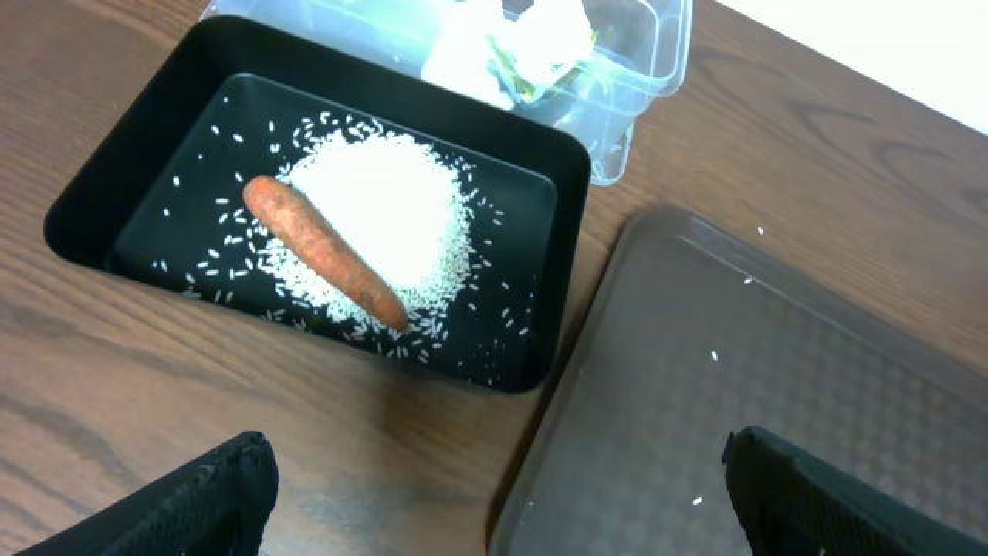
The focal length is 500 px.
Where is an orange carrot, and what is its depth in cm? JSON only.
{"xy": [280, 206], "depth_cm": 29.4}
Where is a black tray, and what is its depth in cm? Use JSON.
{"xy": [244, 76], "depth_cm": 35.7}
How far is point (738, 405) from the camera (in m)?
0.338
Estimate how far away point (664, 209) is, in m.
0.381
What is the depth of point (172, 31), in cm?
36.4
